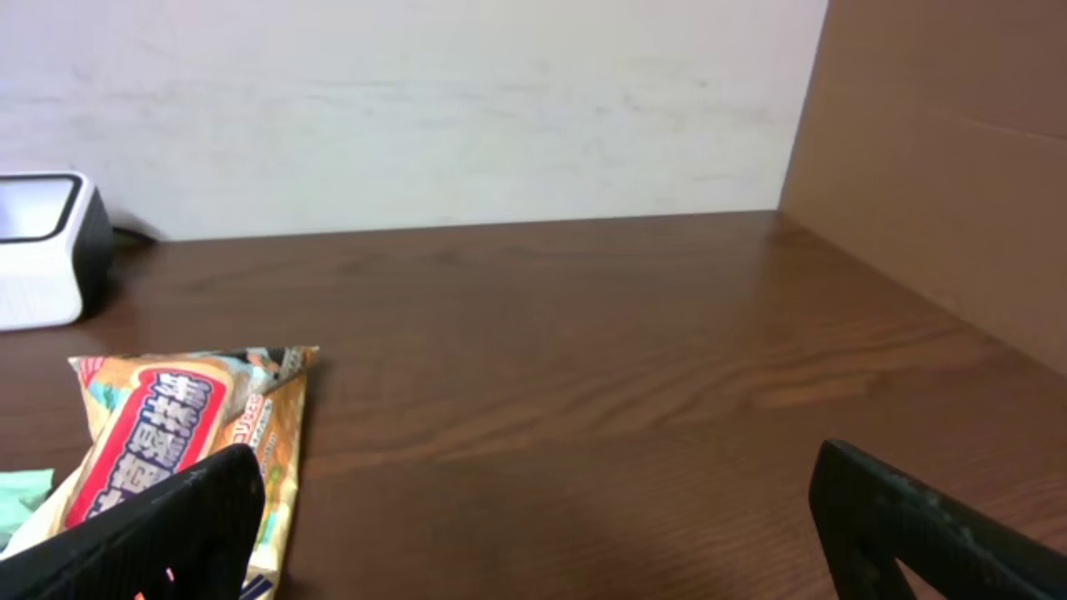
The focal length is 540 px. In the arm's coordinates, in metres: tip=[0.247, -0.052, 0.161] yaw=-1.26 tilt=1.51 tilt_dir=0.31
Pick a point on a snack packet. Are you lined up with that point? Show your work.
Snack packet: at (175, 405)
Spot straight below the gripper: below the image
Error right in the image ≈ -0.162 m
Error up in the image ≈ 0.126 m
Image right, in the arm's axes = (cos(yaw), sin(yaw)) = (cos(-1.26), sin(-1.26)) = (0.306, -0.952)
Image up, in the arm's axes = (-sin(yaw), cos(yaw)) = (0.952, 0.306)
Move = error right × image right + error up × image up = -0.162 × (0.306, -0.952) + 0.126 × (0.952, 0.306) = (0.070, 0.193) m
Goal = tip + move = (0.247, -0.052) + (0.070, 0.193) = (0.317, 0.141) m
Length of the move = √(0.070² + 0.193²) = 0.205 m
Lined up (within 0.02 m)? 0.205 ≥ 0.02, so no
